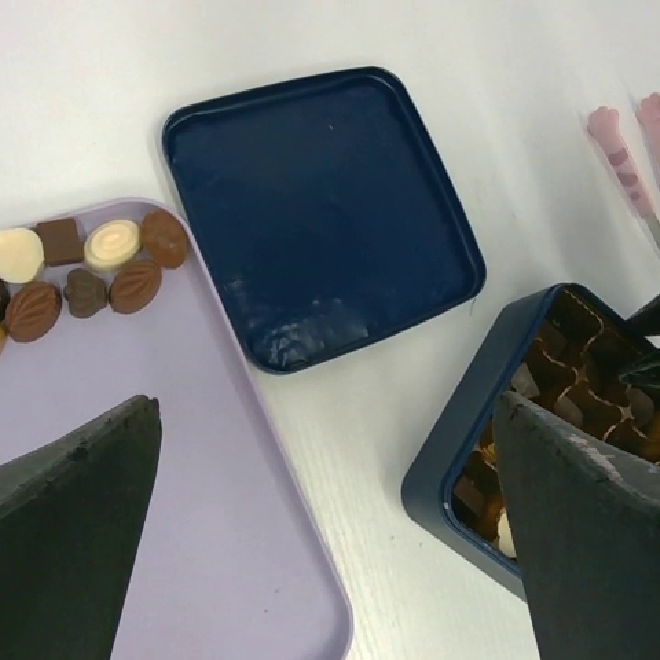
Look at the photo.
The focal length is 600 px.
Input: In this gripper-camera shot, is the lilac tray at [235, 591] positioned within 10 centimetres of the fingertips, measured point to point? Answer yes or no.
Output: no
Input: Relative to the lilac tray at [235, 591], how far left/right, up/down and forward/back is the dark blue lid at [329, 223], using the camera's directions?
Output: right by 5.4 centimetres, then up by 22.4 centimetres, then forward by 6.6 centimetres
